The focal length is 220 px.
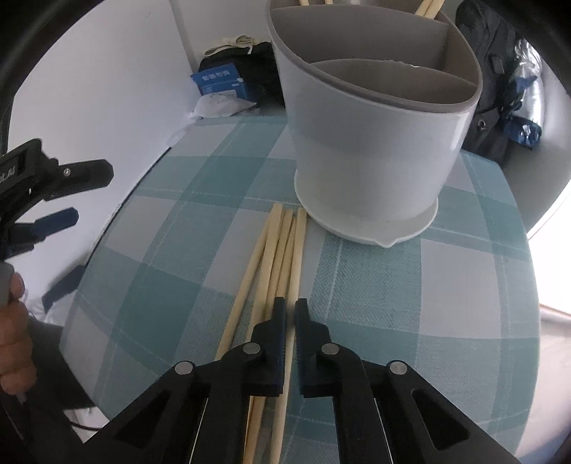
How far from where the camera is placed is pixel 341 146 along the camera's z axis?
0.288 ft

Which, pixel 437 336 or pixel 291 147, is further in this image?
pixel 291 147

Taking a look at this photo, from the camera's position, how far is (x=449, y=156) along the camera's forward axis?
3.21 inches

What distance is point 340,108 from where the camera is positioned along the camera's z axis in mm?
71

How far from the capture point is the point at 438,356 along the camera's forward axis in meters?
0.101

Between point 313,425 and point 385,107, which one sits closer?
point 385,107

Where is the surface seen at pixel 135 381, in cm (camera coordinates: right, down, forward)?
(-11.3, 9.7, 10.7)

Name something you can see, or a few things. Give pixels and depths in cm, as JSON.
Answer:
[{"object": "loose chopsticks", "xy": [275, 246], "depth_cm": 14.9}, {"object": "grey divided utensil holder", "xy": [375, 143], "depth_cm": 7.8}, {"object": "checked tablecloth", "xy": [410, 286], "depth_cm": 12.7}]

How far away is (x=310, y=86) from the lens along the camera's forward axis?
0.070 metres

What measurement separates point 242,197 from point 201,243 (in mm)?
53

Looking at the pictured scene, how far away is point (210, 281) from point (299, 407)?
10.1cm

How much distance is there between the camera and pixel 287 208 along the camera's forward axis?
17.0 cm

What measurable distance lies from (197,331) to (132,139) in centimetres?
103.0

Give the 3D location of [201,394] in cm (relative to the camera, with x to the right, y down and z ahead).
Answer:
(-3.2, 5.2, 6.1)

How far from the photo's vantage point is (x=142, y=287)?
0.481ft

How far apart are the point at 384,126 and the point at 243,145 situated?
0.194 m

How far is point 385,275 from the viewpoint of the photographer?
13.4 centimetres

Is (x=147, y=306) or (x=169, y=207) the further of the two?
(x=169, y=207)
